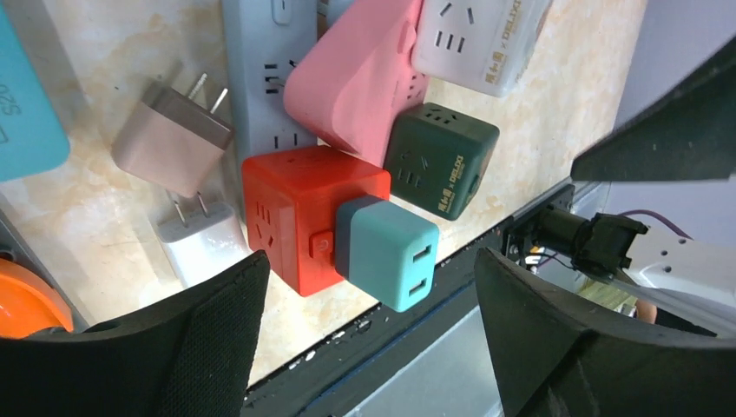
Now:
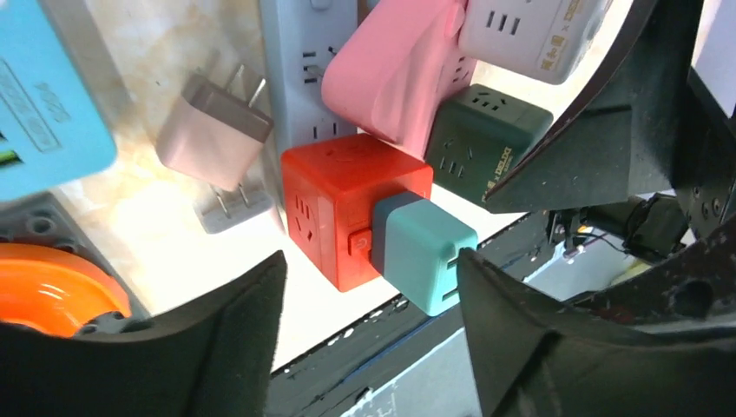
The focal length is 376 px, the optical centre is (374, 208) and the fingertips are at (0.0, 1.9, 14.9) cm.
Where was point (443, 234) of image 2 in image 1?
[409, 227]
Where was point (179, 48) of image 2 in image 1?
[140, 55]
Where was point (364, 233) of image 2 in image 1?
[325, 234]
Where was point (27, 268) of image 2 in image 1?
out of view
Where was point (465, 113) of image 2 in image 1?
[419, 125]
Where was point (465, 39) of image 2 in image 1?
[417, 57]
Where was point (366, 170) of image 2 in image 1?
[328, 174]
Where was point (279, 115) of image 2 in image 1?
[240, 124]
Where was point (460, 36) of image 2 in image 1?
[412, 54]
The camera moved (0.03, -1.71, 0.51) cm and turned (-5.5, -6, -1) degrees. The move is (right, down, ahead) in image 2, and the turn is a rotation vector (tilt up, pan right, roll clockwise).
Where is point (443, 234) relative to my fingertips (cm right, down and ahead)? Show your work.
In image 1: (409, 227)
Lens distortion: small
Corrected for the turn = (409, 227) rotated by (5.5, 6, 1) degrees = (449, 192)
Disparity in y = 192 − 234 = -42 px
Pixels from centre = 192 − 208 = -16 px
Depth = (focal length × move down − pixels from centre × move ahead) ÷ disparity = (376 × (-1.71) − (-16) × 0.51) ÷ (-42) = (-642.96 − (-8.16)) ÷ (-42) = -634.8 ÷ (-42) = 15.1 cm
Right of the camera = (x − centre x) × depth ÷ focal length = (443 − 374) × 15.1 ÷ 376 = 2.8 cm
Down from the camera = (y − centre y) × depth ÷ focal length = (234 − 208) × 15.1 ÷ 376 = 1.0 cm
From the fingertips = (right, down, depth) − fingertips = (2.8, 1.0, 15.1) − (0.0, 1.9, 14.9) = (2.8, -0.9, 0.2) cm
Is that point where the fingertips would close? maybe
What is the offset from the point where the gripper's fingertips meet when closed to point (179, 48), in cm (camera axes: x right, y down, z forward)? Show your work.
In image 1: (140, 55)
Lens distortion: small
Corrected for the turn = (140, 55) rotated by (5.5, 6, 1) degrees = (186, 18)
Disparity in y = 18 − 48 = -30 px
Pixels from centre = 18 − 208 = -190 px
Depth = (focal length × move down − pixels from centre × move ahead) ÷ disparity = (376 × (-1.71) − (-190) × 0.51) ÷ (-30) = (-642.96 − (-96.9)) ÷ (-30) = -546.06 ÷ (-30) = 18.2 cm
Right of the camera ≈ -9.6 cm
Down from the camera ≈ -7.8 cm
From the fingertips = (right, down, depth) − fingertips = (-9.6, -7.8, 18.2) − (0.0, 1.9, 14.9) = (-9.6, -9.7, 3.3) cm
Is that point where the fingertips would close? no
